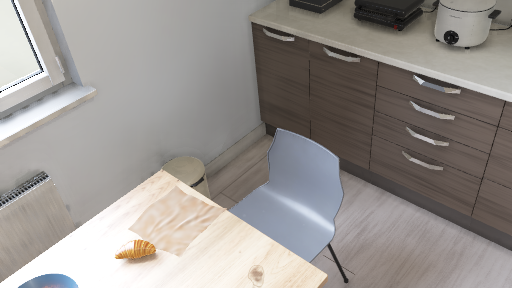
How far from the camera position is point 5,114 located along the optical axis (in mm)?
1980

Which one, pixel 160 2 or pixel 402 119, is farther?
pixel 402 119

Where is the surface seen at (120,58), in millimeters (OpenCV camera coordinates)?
(-632, -399, 2202)

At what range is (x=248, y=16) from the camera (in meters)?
2.743

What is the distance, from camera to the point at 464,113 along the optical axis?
2140mm

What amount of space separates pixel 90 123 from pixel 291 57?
1.169 m

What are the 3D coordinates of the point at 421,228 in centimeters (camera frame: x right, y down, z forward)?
(90.1, 46.0, 256.9)

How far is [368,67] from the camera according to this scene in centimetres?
237.2

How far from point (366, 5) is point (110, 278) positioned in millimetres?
1810

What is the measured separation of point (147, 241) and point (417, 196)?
163.9 cm

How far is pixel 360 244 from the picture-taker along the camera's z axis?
8.271ft

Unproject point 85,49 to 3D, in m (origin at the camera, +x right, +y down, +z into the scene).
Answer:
(-0.740, -0.410, 2.050)

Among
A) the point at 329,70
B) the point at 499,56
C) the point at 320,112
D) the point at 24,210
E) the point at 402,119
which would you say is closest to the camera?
the point at 24,210

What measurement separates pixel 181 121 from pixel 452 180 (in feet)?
4.839

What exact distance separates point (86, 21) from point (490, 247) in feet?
7.351

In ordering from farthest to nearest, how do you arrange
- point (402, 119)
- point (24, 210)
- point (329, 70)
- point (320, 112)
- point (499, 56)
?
point (320, 112)
point (329, 70)
point (402, 119)
point (499, 56)
point (24, 210)

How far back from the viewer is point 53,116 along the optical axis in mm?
1989

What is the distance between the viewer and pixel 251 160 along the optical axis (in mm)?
3125

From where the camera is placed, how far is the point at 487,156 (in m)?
2.177

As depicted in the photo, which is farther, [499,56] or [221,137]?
[221,137]

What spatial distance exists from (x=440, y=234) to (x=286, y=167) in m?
1.008

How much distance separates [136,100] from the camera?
2.367m

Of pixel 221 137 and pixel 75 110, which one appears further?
pixel 221 137
